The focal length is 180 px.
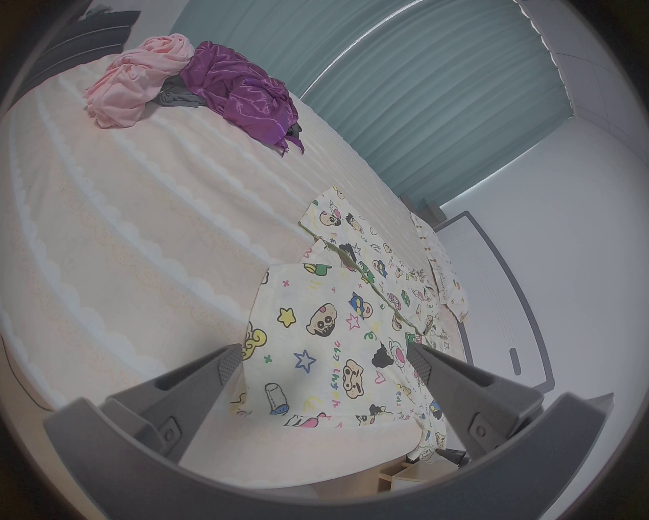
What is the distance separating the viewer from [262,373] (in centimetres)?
13.5

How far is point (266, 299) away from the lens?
17.6 cm

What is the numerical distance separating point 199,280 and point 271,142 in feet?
1.054

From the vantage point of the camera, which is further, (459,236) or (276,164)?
(459,236)

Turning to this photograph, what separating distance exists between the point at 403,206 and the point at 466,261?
0.636 metres

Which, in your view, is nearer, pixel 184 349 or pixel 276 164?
pixel 184 349

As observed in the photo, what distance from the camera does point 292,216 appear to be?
0.275 metres

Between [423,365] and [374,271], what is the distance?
308 mm

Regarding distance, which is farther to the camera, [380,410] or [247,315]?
[380,410]

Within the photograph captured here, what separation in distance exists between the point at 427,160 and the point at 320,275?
1705 mm

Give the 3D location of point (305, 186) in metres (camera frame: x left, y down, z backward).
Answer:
(0.037, -0.153, -0.350)

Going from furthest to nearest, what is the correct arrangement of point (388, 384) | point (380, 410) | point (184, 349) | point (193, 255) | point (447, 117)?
1. point (447, 117)
2. point (388, 384)
3. point (380, 410)
4. point (193, 255)
5. point (184, 349)

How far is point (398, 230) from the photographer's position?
0.745 m

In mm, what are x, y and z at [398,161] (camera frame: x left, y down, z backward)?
(-680, -887, -1375)

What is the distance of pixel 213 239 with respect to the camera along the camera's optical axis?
0.543 ft

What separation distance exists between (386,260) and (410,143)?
1409mm

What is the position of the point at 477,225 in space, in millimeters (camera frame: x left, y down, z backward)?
(-1263, -283, -1128)

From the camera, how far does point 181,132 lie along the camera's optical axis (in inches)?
7.28

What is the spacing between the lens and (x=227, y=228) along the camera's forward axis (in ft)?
0.603

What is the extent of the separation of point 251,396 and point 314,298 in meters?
0.130

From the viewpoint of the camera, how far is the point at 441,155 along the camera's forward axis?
125.0cm

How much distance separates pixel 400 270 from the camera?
1.569 ft

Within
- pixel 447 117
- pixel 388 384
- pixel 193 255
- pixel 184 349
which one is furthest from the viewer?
pixel 447 117
